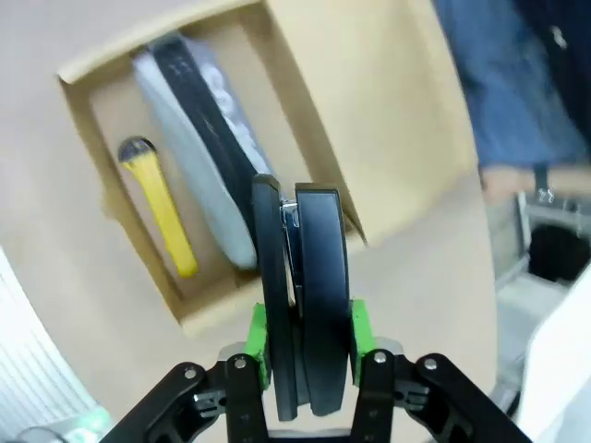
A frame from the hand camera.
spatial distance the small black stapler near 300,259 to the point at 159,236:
24 centimeters
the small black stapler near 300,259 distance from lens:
13 centimeters
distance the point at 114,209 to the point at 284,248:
18 centimeters
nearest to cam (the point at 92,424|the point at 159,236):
the point at 159,236
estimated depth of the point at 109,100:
29 centimeters
